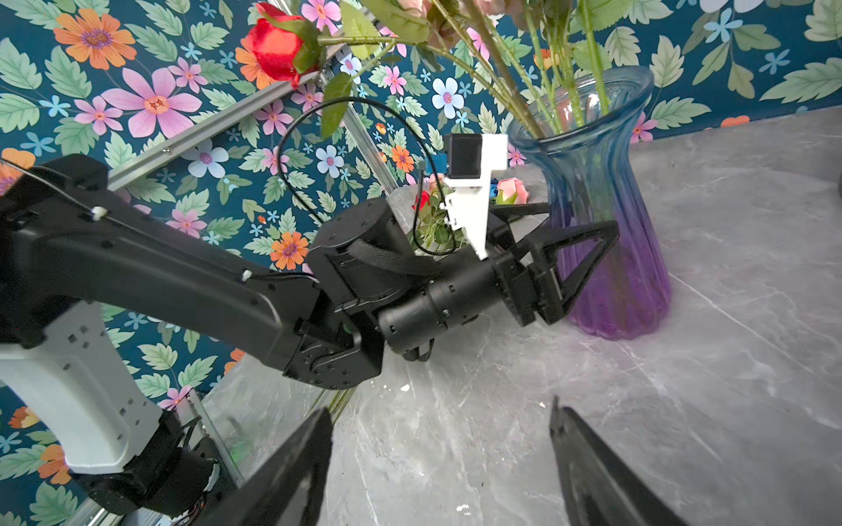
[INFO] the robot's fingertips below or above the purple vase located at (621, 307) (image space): below
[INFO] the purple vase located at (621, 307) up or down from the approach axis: down
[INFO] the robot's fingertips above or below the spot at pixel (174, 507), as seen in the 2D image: above
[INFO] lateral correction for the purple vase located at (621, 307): right
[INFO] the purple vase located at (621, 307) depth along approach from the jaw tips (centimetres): 17
